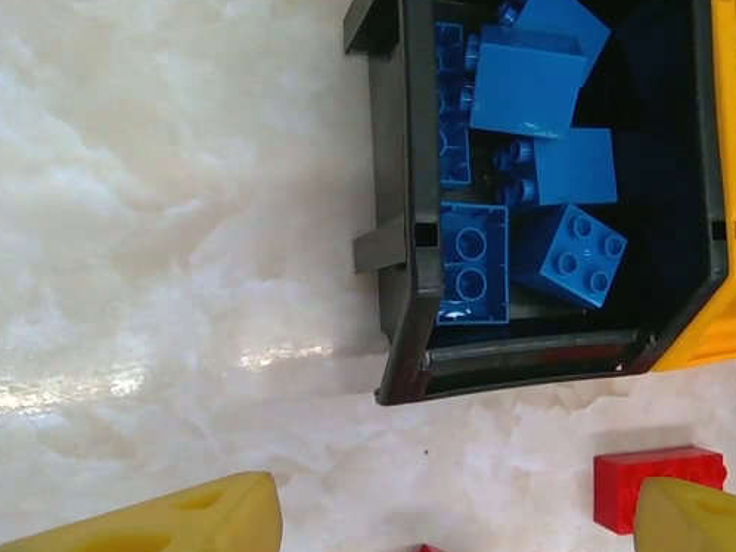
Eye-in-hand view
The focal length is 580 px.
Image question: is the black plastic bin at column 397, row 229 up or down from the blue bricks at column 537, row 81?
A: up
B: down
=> B
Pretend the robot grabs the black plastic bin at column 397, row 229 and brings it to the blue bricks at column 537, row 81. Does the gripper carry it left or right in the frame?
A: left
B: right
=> B
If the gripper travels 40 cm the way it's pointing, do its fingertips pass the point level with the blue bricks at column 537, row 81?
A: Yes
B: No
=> A
